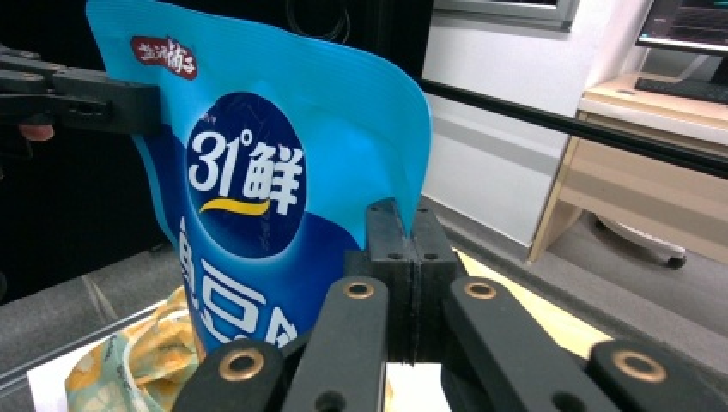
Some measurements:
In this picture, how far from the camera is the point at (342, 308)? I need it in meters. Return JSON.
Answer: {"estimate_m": 0.07}
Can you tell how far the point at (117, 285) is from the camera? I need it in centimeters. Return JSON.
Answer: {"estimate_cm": 132}
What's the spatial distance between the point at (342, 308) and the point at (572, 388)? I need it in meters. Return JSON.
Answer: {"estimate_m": 0.04}
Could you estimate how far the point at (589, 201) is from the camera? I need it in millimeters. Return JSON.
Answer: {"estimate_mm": 1379}
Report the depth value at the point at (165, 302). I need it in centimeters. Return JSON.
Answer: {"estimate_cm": 39}
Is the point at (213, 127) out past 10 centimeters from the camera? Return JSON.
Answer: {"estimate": true}
